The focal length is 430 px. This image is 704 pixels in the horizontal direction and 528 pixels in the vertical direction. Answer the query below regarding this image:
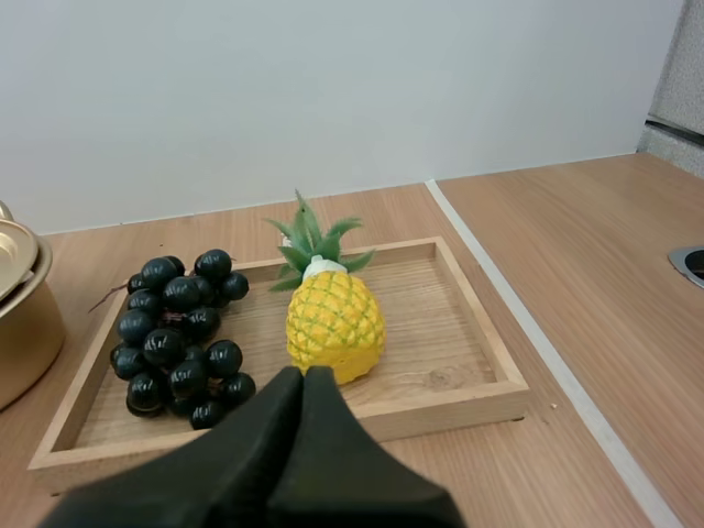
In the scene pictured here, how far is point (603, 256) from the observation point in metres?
0.351

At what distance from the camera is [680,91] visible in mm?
451

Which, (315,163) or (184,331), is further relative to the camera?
(315,163)

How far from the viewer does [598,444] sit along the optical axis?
8.73 inches

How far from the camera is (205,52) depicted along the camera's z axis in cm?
38.6

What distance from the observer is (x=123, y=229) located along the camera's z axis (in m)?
0.462

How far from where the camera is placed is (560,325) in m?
0.293

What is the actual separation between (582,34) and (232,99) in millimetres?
355

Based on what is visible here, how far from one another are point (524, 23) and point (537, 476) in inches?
15.89

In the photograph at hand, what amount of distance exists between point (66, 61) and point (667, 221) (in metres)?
0.558

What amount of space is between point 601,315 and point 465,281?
0.321 feet

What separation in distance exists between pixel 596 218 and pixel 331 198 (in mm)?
269

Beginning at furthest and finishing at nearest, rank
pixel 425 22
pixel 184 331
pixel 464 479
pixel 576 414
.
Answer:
1. pixel 425 22
2. pixel 184 331
3. pixel 576 414
4. pixel 464 479

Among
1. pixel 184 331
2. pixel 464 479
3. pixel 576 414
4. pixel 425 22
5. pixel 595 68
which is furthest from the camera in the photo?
pixel 595 68

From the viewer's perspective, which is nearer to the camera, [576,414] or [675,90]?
[576,414]

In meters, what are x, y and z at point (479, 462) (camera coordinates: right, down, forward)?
(0.065, 0.101, 0.220)

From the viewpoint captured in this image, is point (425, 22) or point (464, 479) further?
point (425, 22)

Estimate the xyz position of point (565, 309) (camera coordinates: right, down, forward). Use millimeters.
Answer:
(152, 30, 305)

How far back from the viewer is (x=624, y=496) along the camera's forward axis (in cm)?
20.0

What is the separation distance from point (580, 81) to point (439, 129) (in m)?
0.158

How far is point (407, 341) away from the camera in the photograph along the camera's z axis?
28.2 centimetres

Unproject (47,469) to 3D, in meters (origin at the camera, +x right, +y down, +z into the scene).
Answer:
(-0.156, 0.102, 0.215)

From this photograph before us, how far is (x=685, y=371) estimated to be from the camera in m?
0.254
